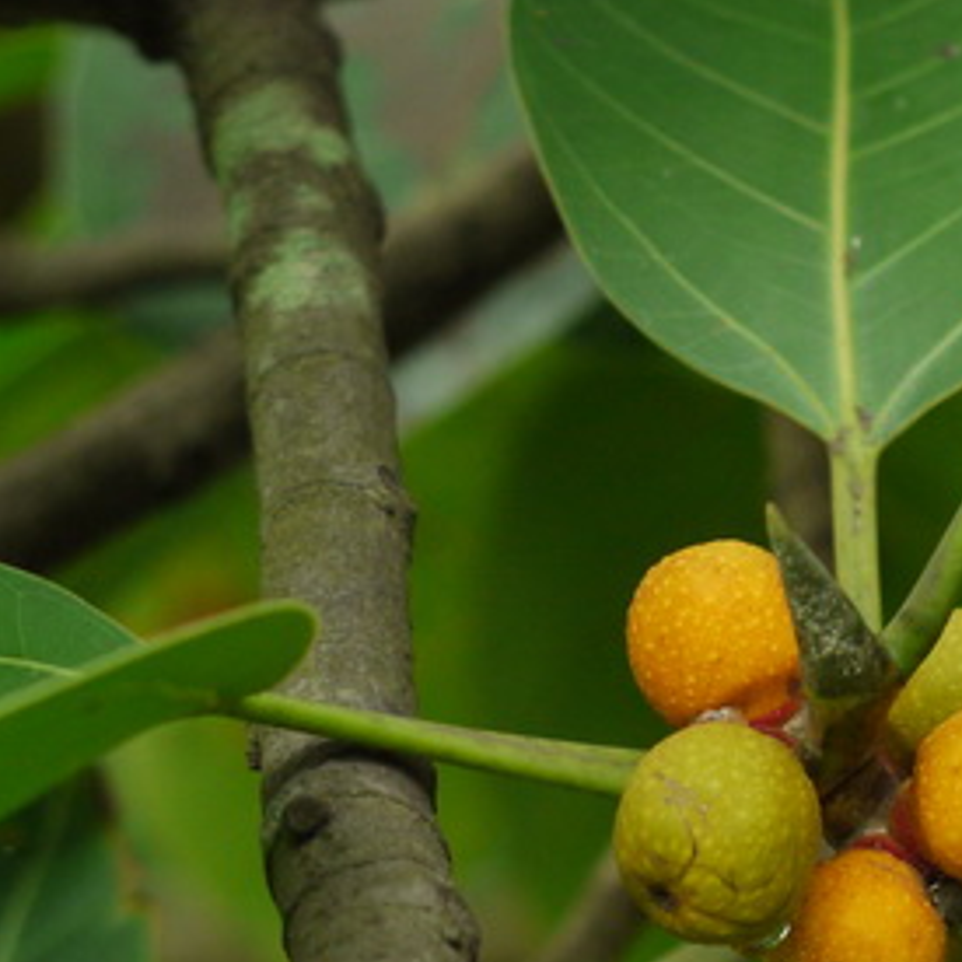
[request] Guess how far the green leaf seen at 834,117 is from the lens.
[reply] Somewhere near 30.7 centimeters.
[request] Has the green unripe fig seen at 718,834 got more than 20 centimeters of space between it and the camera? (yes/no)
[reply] Yes
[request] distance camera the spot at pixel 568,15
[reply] 30.1 centimeters or so.
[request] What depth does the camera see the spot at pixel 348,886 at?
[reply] I'd say 22.8 centimeters.
